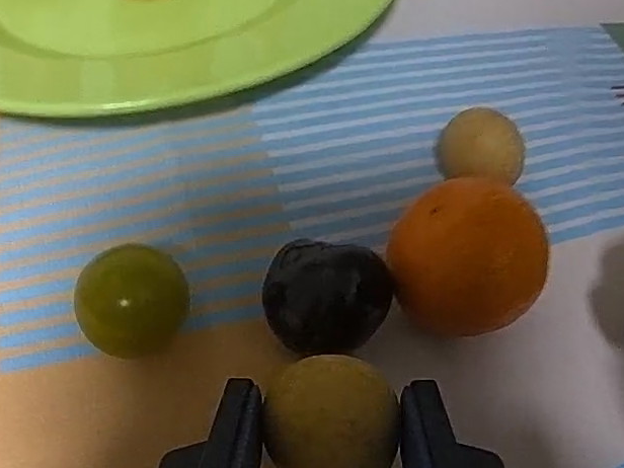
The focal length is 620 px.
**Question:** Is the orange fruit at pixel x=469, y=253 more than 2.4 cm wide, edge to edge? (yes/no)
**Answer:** yes

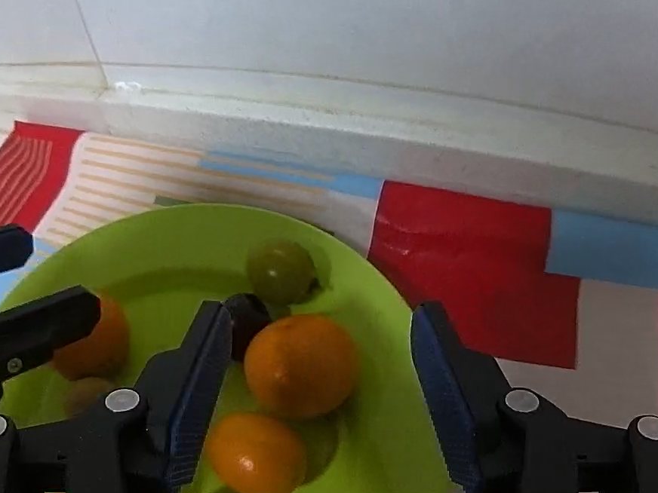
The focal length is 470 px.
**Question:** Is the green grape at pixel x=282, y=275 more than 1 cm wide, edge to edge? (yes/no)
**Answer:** yes

